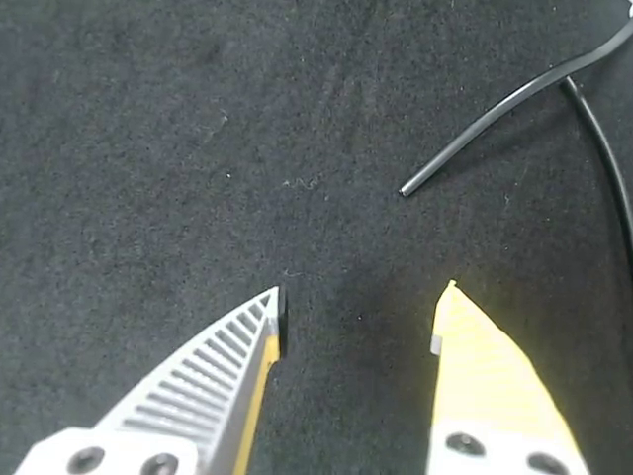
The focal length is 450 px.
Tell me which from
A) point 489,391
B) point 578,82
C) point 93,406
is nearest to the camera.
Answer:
point 489,391

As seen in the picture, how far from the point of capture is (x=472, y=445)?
7.8cm

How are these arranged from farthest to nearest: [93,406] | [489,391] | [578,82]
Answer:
[578,82] → [93,406] → [489,391]

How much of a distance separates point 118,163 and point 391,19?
0.411 feet

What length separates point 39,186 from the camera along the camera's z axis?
0.175 meters

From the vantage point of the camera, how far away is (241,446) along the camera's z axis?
8.7 cm

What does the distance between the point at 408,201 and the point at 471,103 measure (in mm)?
48

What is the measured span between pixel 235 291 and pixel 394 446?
8.2 centimetres

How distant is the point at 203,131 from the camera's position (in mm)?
179

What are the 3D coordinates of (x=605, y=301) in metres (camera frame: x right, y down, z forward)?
(0.117, 0.027, 0.176)

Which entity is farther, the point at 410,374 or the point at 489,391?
the point at 410,374

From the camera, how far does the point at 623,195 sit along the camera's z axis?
18.1 cm

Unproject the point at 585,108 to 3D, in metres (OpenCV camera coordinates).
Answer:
(0.114, -0.051, 0.185)

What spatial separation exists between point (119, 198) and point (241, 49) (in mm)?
77

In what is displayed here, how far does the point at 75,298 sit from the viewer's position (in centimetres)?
17.0

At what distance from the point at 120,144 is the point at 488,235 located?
0.149m

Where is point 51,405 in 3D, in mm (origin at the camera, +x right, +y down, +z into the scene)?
(-93, 63, 165)

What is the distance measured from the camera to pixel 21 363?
16.7cm

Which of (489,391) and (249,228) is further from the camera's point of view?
(249,228)

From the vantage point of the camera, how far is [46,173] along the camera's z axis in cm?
17.5

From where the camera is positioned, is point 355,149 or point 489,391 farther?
point 355,149

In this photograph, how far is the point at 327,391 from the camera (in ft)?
0.553

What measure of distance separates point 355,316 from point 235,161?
7.6cm
